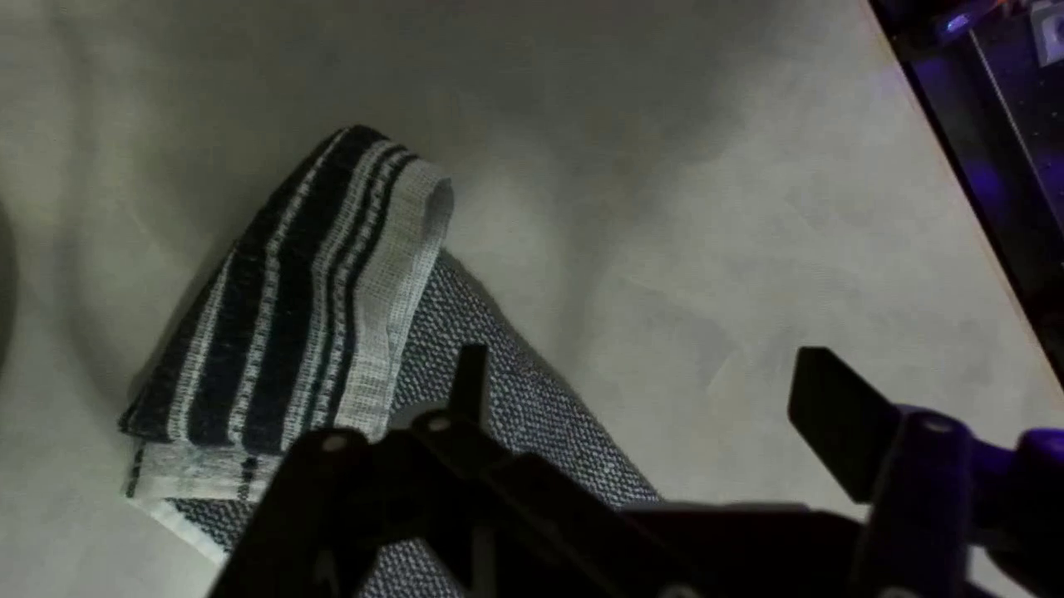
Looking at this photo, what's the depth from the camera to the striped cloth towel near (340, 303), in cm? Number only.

23

